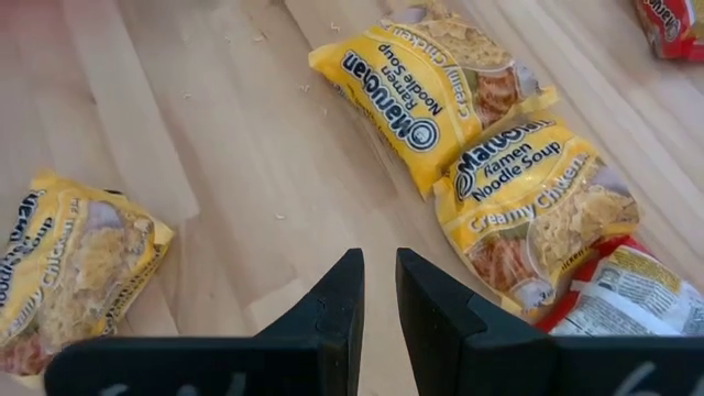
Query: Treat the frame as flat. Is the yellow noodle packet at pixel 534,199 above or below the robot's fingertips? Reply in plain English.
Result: In the frame, the yellow noodle packet at pixel 534,199 is above the robot's fingertips.
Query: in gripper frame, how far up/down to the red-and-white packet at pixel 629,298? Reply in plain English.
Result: The gripper's vertical error to the red-and-white packet at pixel 629,298, expressed in its own frame, is 2.9 inches down.
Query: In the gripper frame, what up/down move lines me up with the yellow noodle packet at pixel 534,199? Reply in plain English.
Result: In gripper coordinates, the vertical correction needed to align with the yellow noodle packet at pixel 534,199 is 0.9 inches down.
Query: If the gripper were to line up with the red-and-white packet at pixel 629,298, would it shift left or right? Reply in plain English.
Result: With respect to the fingers, the red-and-white packet at pixel 629,298 is located on the right.
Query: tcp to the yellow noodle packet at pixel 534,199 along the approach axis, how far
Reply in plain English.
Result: To be level with the yellow noodle packet at pixel 534,199, the gripper must still advance 4.5 inches.
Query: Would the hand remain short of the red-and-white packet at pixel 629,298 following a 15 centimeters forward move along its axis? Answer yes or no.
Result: no
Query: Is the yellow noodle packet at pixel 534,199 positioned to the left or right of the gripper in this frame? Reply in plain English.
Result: Aligning the TCP with the yellow noodle packet at pixel 534,199 requires a shift to the right.
